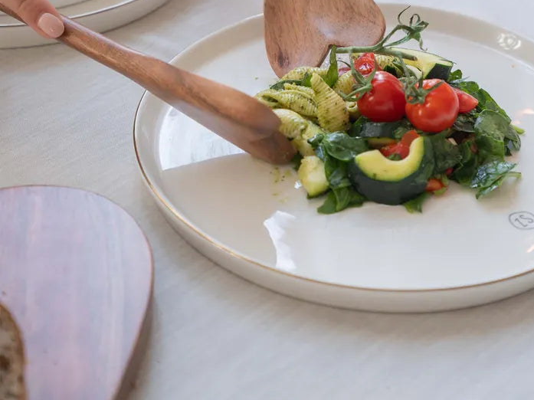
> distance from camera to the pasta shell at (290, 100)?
It's roughly 0.835 m from the lens.
